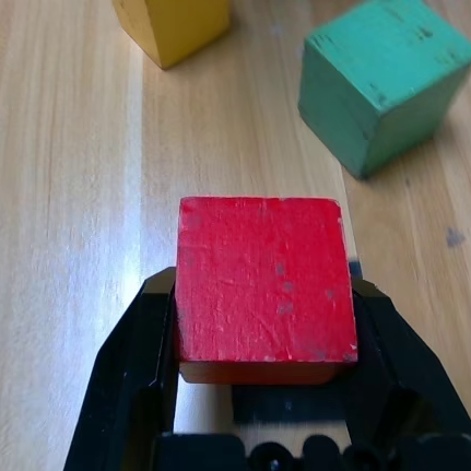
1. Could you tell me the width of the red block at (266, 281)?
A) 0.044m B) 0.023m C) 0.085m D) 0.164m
A)
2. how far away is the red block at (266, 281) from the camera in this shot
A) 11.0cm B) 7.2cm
A)
